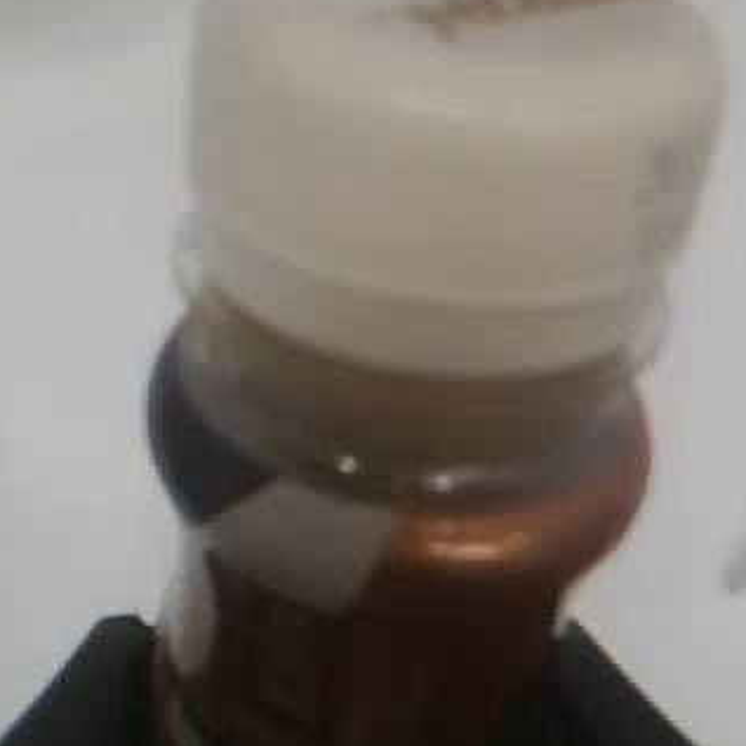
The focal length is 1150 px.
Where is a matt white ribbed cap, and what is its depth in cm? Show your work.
Pixel: (453, 130)
Edge pixels: (190, 137), (705, 167)
Size in the image = √((705 − 190)² + (167 − 137)²) = 516 px
Actual size ≈ 12.9 cm
Distance = focal length × actual size / size in the image = 1150 × 12.9 / 516 = 28.8 cm
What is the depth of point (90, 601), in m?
0.283
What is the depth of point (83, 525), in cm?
28.6
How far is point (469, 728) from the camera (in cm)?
8.5
